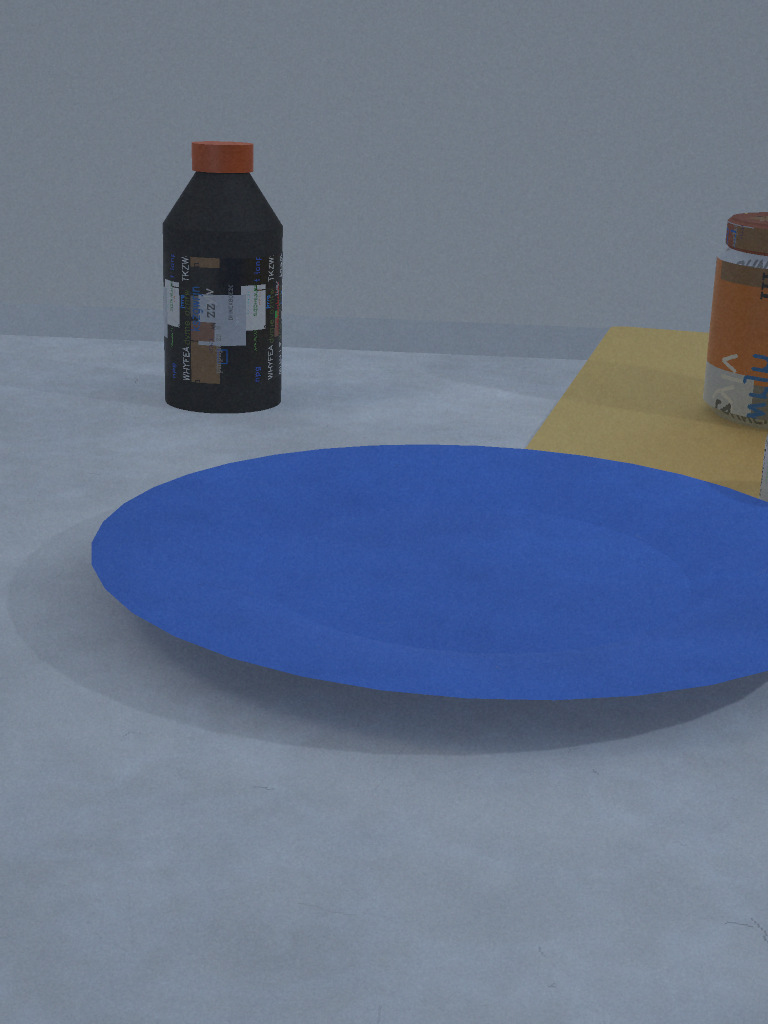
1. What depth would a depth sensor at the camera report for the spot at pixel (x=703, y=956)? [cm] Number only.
29.2
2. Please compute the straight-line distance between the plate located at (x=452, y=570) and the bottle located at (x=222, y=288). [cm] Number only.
26.2
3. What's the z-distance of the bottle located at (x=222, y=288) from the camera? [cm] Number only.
69.8
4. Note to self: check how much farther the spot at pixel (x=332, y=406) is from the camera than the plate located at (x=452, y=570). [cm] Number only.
24.6
